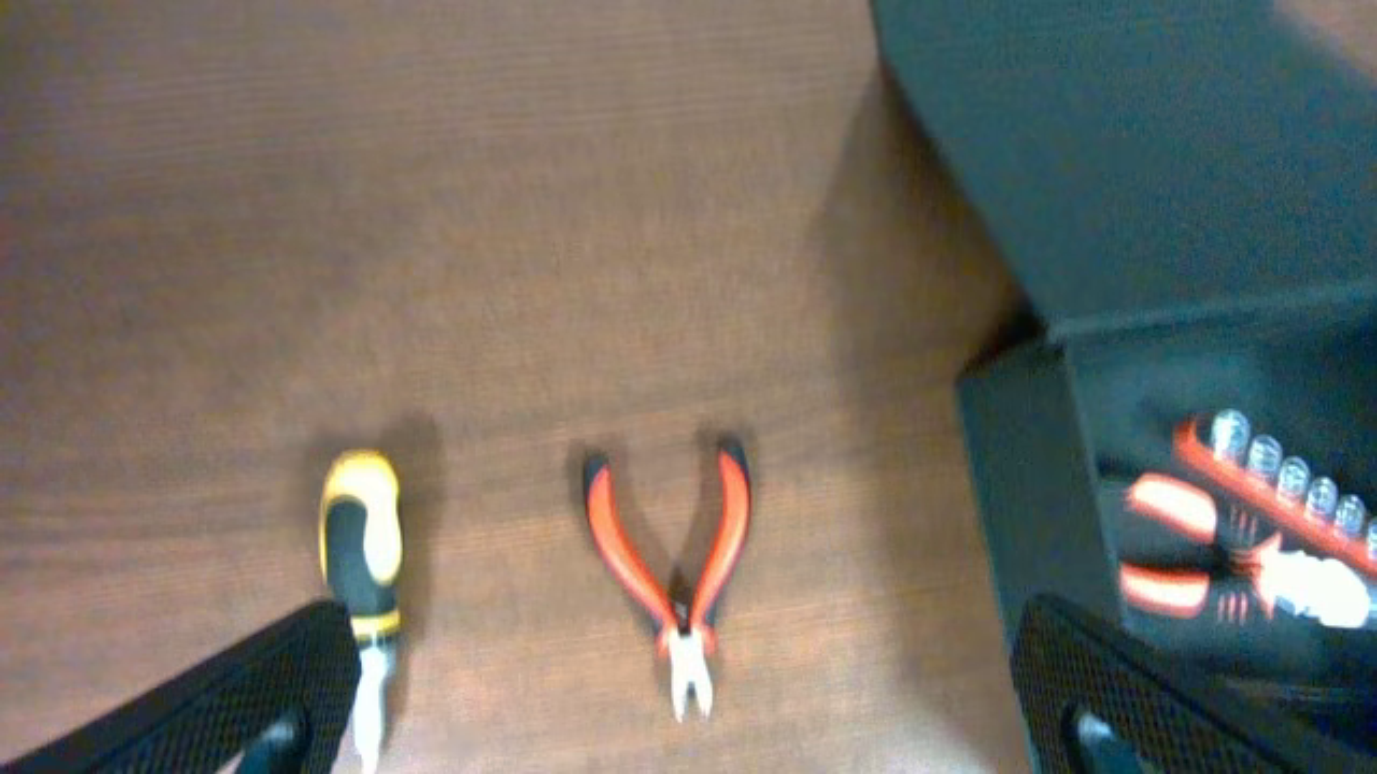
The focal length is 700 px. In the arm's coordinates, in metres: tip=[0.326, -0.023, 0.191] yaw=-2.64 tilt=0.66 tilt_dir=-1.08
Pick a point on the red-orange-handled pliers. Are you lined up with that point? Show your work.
Red-orange-handled pliers: pixel (685, 637)
Going straight down, the gripper lands at: (680, 564)
Error right in the picture ≈ 0.003 m
Error up in the picture ≈ -0.028 m
Picture right, in the arm's axes = (cos(yaw), sin(yaw)) = (cos(-2.64), sin(-2.64)) = (-0.877, -0.481)
Picture up, in the arm's axes = (-sin(yaw), cos(yaw)) = (0.481, -0.877)
Move = error right * picture right + error up * picture up = 0.003 * (-0.877, -0.481) + (-0.028) * (0.481, -0.877) = (-0.016, 0.023) m
Target = tip + move = (0.326, -0.023) + (-0.016, 0.023) = (0.310, 0.000) m
Distance to move = sqrt((-0.016)^2 + 0.023^2) = 0.028 m
Lined up (within 0.02 m)? 0.028 >= 0.02, so no
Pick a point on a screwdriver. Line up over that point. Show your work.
Screwdriver: pixel (360, 527)
Going straight down, the gripper lands at: (680, 564)
Error right in the picture ≈ -0.119 m
Error up in the picture ≈ 0.013 m
Picture right, in the arm's axes = (cos(yaw), sin(yaw)) = (cos(-2.64), sin(-2.64)) = (-0.877, -0.481)
Picture up, in the arm's axes = (-sin(yaw), cos(yaw)) = (0.481, -0.877)
Move = error right * picture right + error up * picture up = -0.119 * (-0.877, -0.481) + 0.013 * (0.481, -0.877) = (0.111, 0.046) m
Target = tip + move = (0.326, -0.023) + (0.111, 0.046) = (0.437, 0.023) m
Distance to move = sqrt(0.111^2 + 0.046^2) = 0.120 m
Lined up before the move (within 0.02 m)? 0.120 >= 0.02, so no
